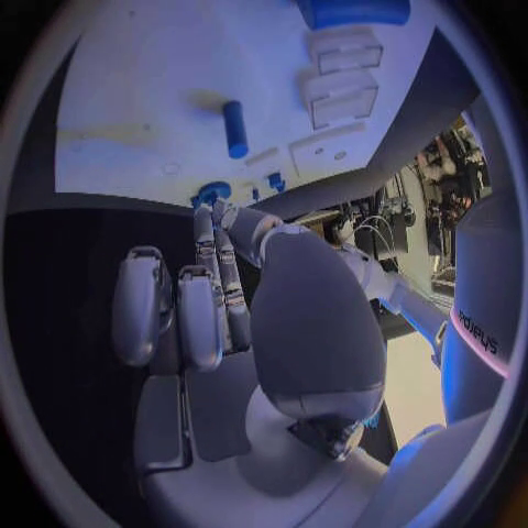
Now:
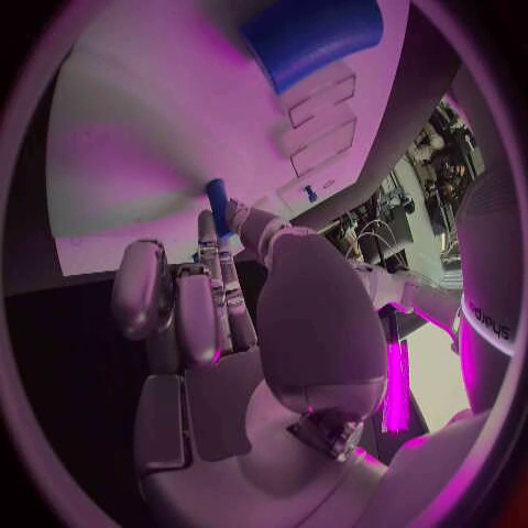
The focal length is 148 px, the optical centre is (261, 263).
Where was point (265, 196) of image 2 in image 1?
[277, 148]
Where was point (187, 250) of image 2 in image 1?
[187, 189]
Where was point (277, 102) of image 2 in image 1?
[309, 45]
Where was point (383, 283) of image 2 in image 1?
[376, 276]
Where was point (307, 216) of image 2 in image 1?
[311, 189]
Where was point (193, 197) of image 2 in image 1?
[206, 122]
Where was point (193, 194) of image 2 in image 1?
[207, 118]
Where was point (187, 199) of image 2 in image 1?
[200, 123]
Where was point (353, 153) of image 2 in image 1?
[369, 131]
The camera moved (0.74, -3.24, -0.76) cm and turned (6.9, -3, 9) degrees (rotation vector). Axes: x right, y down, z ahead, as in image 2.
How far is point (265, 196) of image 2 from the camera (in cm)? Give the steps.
Same point in image 1: (277, 148)
Lens distortion: too large to triangulate
Depth ≈ 20.0 cm
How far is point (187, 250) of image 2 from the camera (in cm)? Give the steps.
Same point in image 1: (187, 189)
Lens distortion: too large to triangulate
Depth ≈ 24.2 cm
